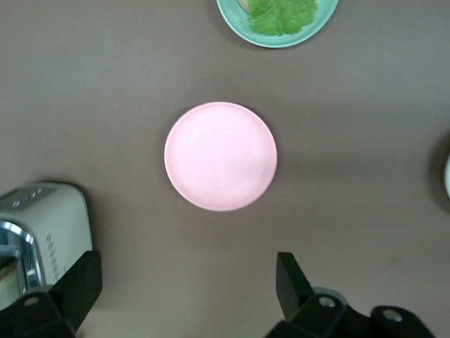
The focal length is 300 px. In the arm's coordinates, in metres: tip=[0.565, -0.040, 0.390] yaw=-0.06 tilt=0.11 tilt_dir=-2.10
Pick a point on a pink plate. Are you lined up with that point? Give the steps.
Pink plate: at (221, 150)
Going straight down, the gripper lands at: (211, 152)
Offset right in the picture ≈ 0.018 m
Offset up in the picture ≈ 0.004 m
Picture right, in the arm's axes = (cos(yaw), sin(yaw)) = (cos(-0.06), sin(-0.06)) = (0.998, -0.060)
Picture up, in the arm's axes = (-sin(yaw), cos(yaw)) = (0.060, 0.998)
Move = offset right × picture right + offset up × picture up = 0.018 × (0.998, -0.060) + 0.004 × (0.060, 0.998) = (0.018, 0.003) m
Goal = tip + move = (0.565, -0.040) + (0.018, 0.003) = (0.583, -0.037) m
Distance to move = √(0.018² + 0.003²) = 0.018 m
Lined up (within 0.02 m)? 0.018 < 0.02, so yes
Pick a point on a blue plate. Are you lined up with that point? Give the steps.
Blue plate: at (234, 15)
Going straight down, the gripper lands at: (211, 152)
Offset right in the picture ≈ 0.043 m
Offset up in the picture ≈ 0.230 m
Picture right, in the arm's axes = (cos(yaw), sin(yaw)) = (cos(-0.06), sin(-0.06)) = (0.998, -0.060)
Picture up, in the arm's axes = (-sin(yaw), cos(yaw)) = (0.060, 0.998)
Move = offset right × picture right + offset up × picture up = 0.043 × (0.998, -0.060) + 0.230 × (0.060, 0.998) = (0.057, 0.227) m
Goal = tip + move = (0.565, -0.040) + (0.057, 0.227) = (0.622, 0.187) m
Distance to move = √(0.057² + 0.227²) = 0.234 m
Lined up (within 0.02 m)? 0.234 ≥ 0.02, so no
